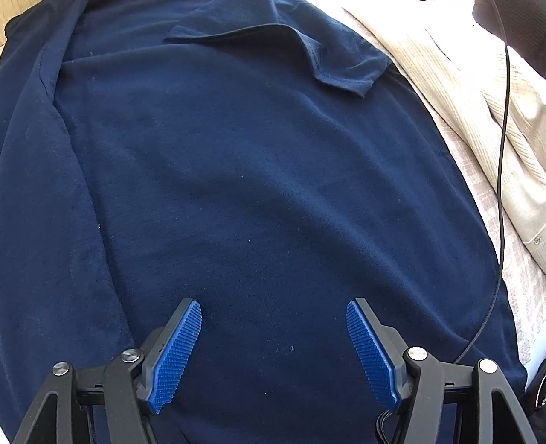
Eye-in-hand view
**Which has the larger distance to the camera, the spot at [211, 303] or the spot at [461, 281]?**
The spot at [461, 281].

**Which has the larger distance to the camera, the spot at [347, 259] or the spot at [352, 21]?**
The spot at [352, 21].

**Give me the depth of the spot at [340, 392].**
0.120 meters.

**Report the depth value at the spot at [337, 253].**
0.140 meters.

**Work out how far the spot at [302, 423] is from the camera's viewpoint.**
0.111 meters.

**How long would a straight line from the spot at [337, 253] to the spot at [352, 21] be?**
0.283 meters.

